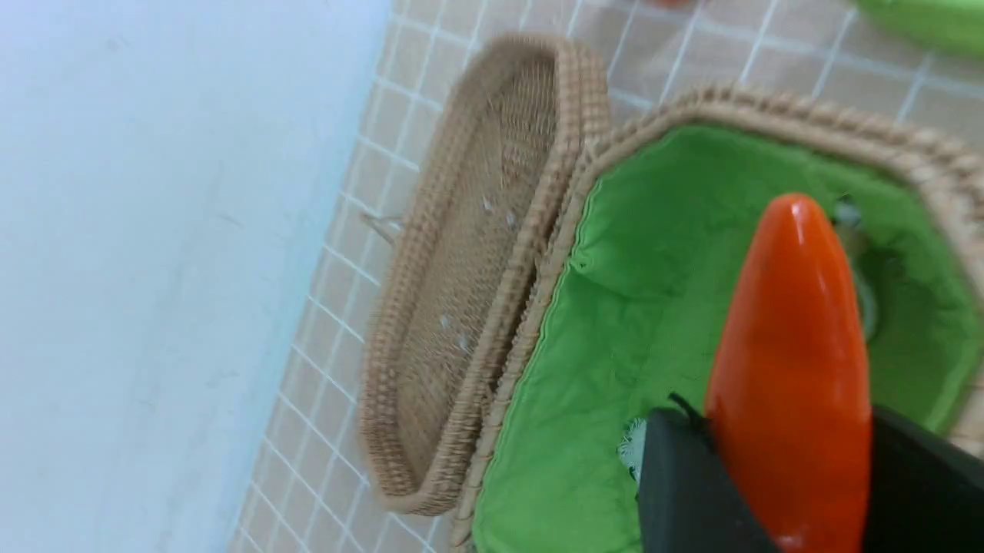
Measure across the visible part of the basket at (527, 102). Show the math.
Real span ≈ 25.7 cm
Edges: (376, 490), (558, 38)
Span in the image = √((558 − 376)² + (490 − 38)²) = 487 px
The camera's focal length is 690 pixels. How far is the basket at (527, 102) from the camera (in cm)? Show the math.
Distance = focal length × real span / span in the image = 690 × 25.7 / 487 = 36.4 cm
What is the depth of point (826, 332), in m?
0.090
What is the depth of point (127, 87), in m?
0.434
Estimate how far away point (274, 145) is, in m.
0.525
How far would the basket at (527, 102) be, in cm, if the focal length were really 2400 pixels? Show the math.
Distance = focal length × real span / span in the image = 2400 × 25.7 / 487 = 126.7 cm
